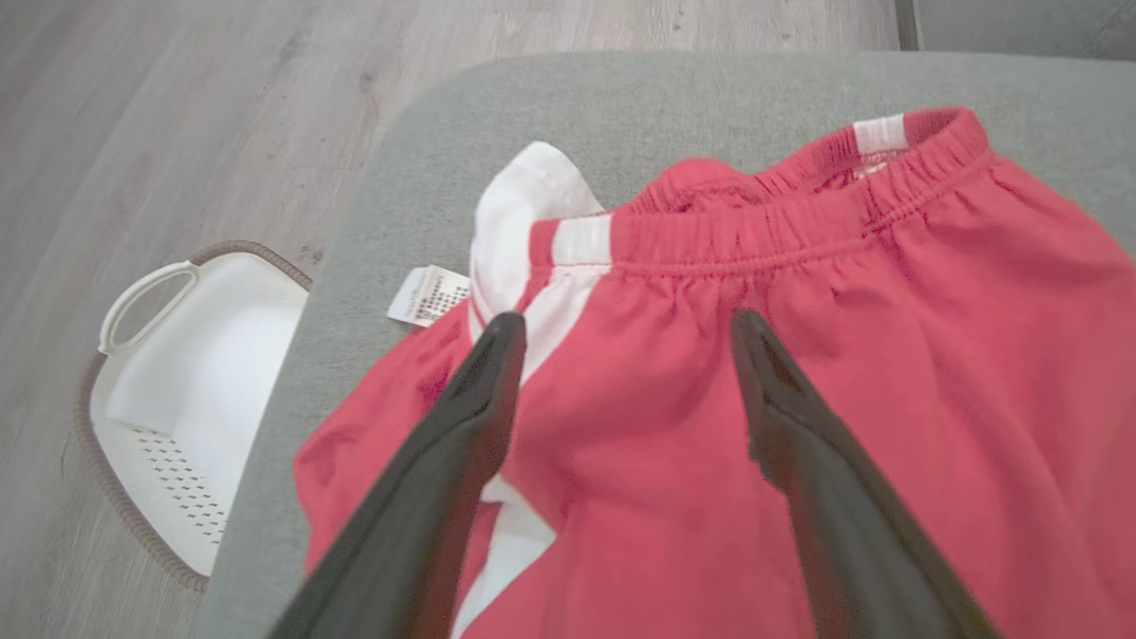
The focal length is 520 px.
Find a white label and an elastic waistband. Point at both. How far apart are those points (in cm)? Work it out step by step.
White label: at (430, 294), depth ≈ 24.1 cm
Elastic waistband: at (773, 237), depth ≈ 19.2 cm
Gap in the image plane ≈ 14.8 cm
Depth gap = 24.1 − 19.2 = 4.9 cm
Total distance = √(gap in the image plane² + depth gap²) = √(14.8² + 4.9²) = 15.6 cm
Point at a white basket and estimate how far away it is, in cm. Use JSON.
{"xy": [192, 388], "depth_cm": 53.9}
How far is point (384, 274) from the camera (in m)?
0.26
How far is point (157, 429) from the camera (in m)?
0.52
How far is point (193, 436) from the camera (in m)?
0.53
